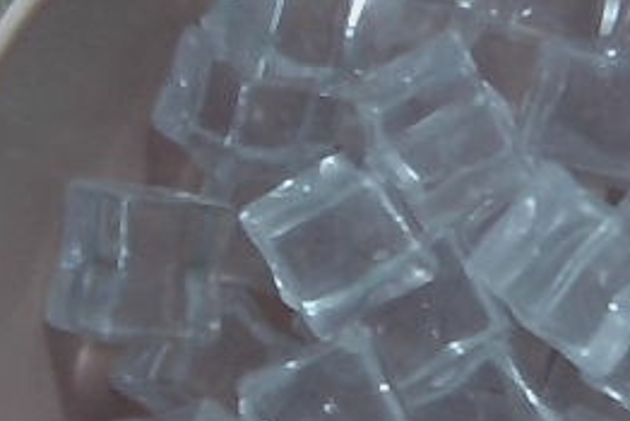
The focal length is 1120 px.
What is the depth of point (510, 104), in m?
0.18
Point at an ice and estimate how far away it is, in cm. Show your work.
Pixel: (140, 261)
Opposite edges: (60, 254), (220, 274)
Size in pixels = sqrt((220 - 60)^2 + (274 - 254)^2) = 161 px
True size ≈ 2.5 cm
Distance = focal length * true size / size in pixels = 1120 * 2.5 / 161 = 17.4 cm
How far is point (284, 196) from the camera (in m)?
0.18
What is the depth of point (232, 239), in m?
0.18
